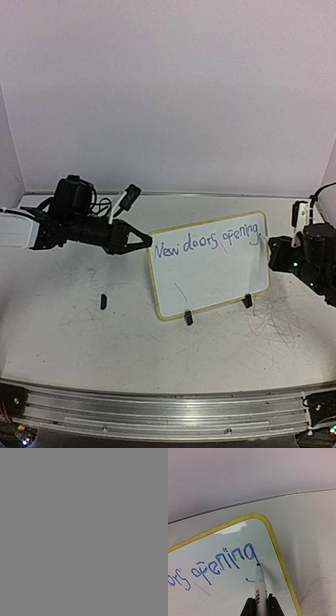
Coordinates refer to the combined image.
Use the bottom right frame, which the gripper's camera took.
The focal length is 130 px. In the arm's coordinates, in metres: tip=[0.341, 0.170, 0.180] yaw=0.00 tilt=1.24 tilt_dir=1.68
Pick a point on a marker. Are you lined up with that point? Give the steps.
Marker: at (260, 584)
Where the gripper would land if lowered straight down: (264, 604)
Offset right in the picture: about -0.003 m
Offset up in the picture: about 0.017 m
Picture right, in the arm's axes = (cos(yaw), sin(yaw)) = (cos(0.00), sin(0.00)) = (1.000, 0.000)
Picture up, in the arm's axes = (-sin(yaw), cos(yaw)) = (0.000, 1.000)
Move = offset right * picture right + offset up * picture up = -0.003 * (1.000, 0.000) + 0.017 * (0.000, 1.000) = (-0.003, 0.017) m
Target = tip + move = (0.341, 0.170) + (-0.003, 0.017) = (0.338, 0.187) m
Distance to move = sqrt((-0.003)^2 + 0.017^2) = 0.017 m
Lined up (within 0.02 m)? 0.017 < 0.02, so yes
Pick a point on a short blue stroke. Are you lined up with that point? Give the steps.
Short blue stroke: at (251, 580)
Where the gripper would land if lowered straight down: (264, 604)
Offset right in the picture: about -0.029 m
Offset up in the picture: about 0.043 m
Picture right, in the arm's axes = (cos(yaw), sin(yaw)) = (cos(0.00), sin(0.00)) = (1.000, 0.000)
Picture up, in the arm's axes = (-sin(yaw), cos(yaw)) = (0.000, 1.000)
Move = offset right * picture right + offset up * picture up = -0.029 * (1.000, 0.000) + 0.043 * (0.000, 1.000) = (-0.029, 0.043) m
Target = tip + move = (0.341, 0.170) + (-0.029, 0.043) = (0.312, 0.213) m
Distance to move = sqrt((-0.029)^2 + 0.043^2) = 0.052 m
Lined up (within 0.02 m)? 0.052 >= 0.02, so no
